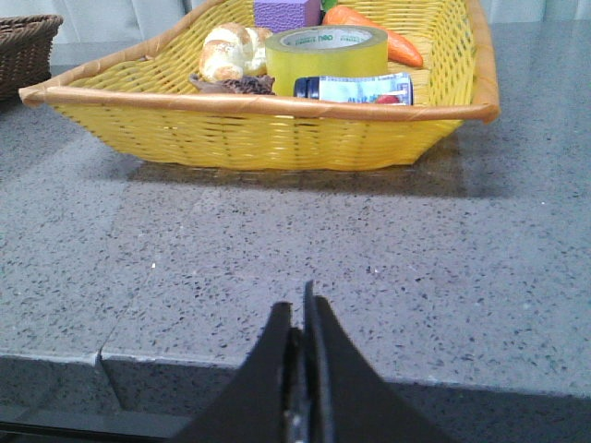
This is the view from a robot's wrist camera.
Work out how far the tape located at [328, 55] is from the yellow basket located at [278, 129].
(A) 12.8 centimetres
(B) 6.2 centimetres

A

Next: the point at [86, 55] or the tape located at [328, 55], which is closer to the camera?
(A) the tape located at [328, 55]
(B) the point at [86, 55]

A

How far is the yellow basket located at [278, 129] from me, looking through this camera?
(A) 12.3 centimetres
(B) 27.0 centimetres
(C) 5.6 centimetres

B

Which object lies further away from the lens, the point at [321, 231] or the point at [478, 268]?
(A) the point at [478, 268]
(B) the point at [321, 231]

B

